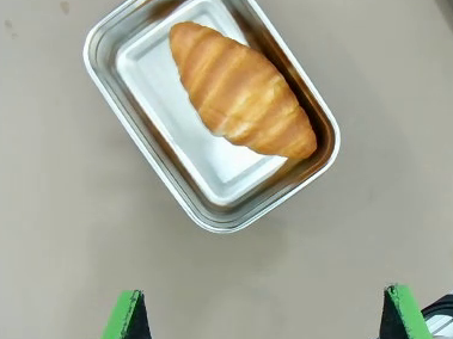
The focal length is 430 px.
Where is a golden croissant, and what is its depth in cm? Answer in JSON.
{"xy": [239, 92], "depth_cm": 31.0}
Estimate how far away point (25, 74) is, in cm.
34.3
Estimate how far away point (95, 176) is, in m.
0.359
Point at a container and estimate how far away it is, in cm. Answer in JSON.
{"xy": [225, 185], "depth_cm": 36.5}
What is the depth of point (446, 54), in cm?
36.1
